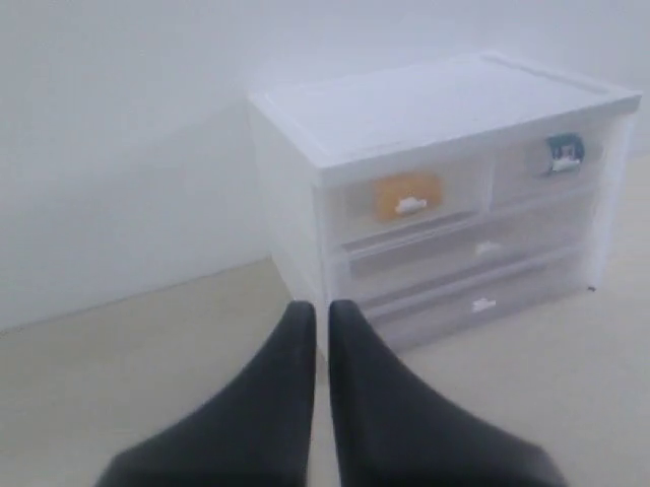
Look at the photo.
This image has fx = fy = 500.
Operator: distance from the point at (35, 172) to the cabinet at (447, 101)?
a) 13 cm
b) 20 cm
c) 45 cm
d) 30 cm
Robot: c
Operator: distance from the point at (409, 170) to the point at (468, 341)?
a) 22 cm
b) 13 cm
Robot: a
Operator: distance from the point at (349, 51) to the point at (235, 239)?
a) 29 cm
b) 46 cm
c) 18 cm
Robot: a
Operator: distance from the point at (326, 270) to the point at (496, 134)?
a) 20 cm
b) 12 cm
Robot: a
Operator: the point at (409, 170) further from lens than the point at (35, 172)
a) Yes
b) No
Robot: b
